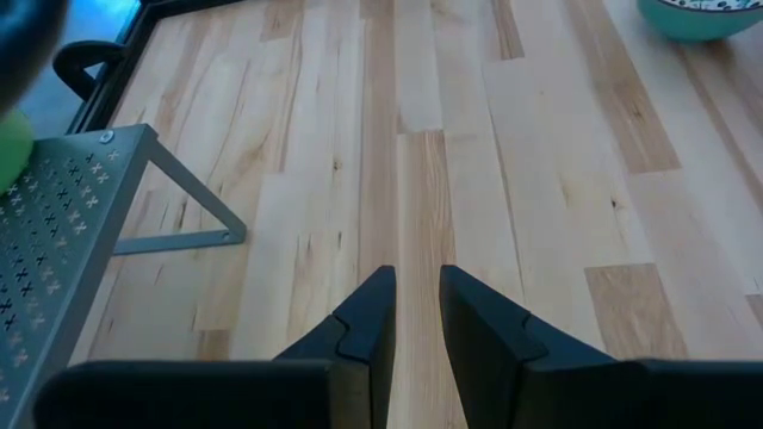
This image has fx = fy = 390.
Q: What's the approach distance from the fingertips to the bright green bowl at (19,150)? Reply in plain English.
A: Roughly 133 millimeters ahead of the tips.
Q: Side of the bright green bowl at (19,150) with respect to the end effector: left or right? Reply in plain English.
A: Hmm, left.
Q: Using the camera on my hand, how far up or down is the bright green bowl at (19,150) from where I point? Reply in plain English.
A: Jog 15 millimeters up.
